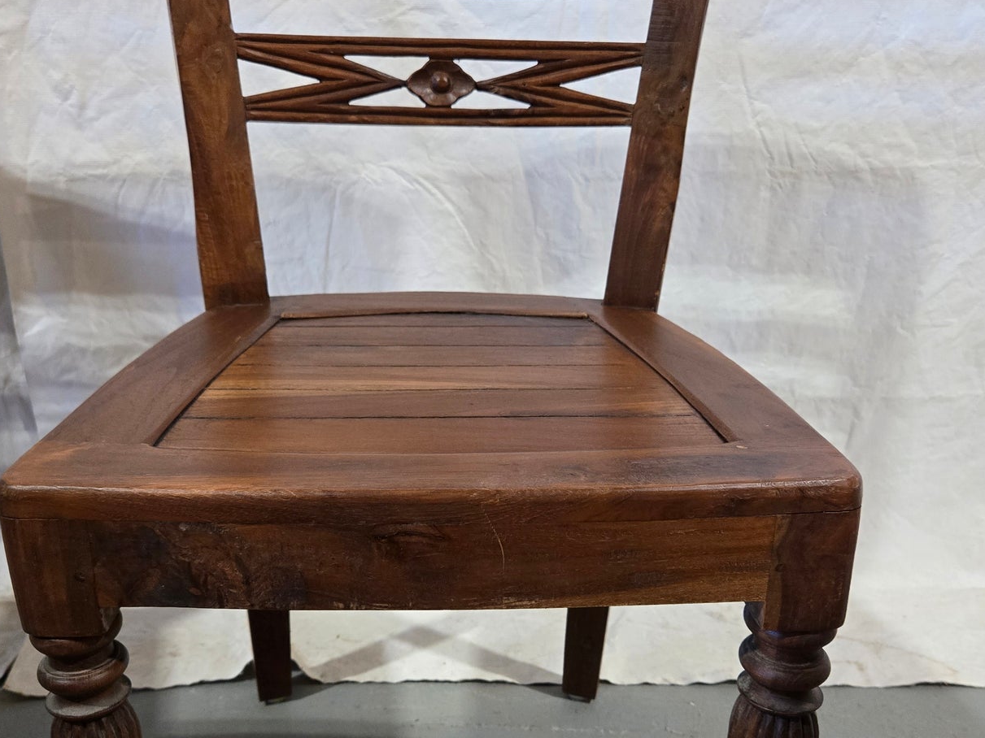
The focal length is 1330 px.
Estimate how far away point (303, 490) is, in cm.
71.4
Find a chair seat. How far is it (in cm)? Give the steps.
Position in the image: (433, 449)
Edge pixels: (32, 449), (847, 462)
Apparent span = √((847 - 32)² + (462 - 449)²) = 815 px
Actual span ≈ 47.6 cm
Distance from the camera = focal length · actual span / apparent span = 1330 · 47.6 / 815 = 77.7 cm
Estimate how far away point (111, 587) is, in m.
0.732
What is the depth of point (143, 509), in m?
0.714
